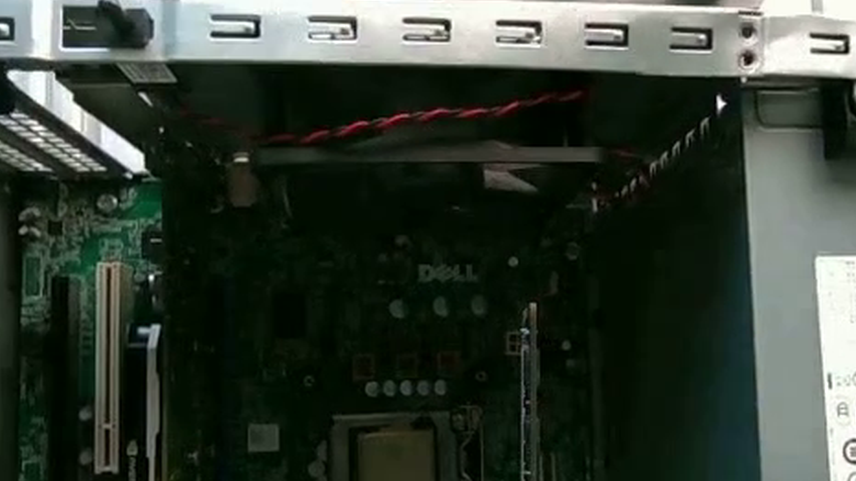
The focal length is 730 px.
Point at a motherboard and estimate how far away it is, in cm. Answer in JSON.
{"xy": [278, 408], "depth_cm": 31.5}
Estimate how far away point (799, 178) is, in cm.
19.7
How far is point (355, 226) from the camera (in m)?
0.317
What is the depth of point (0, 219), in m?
0.301
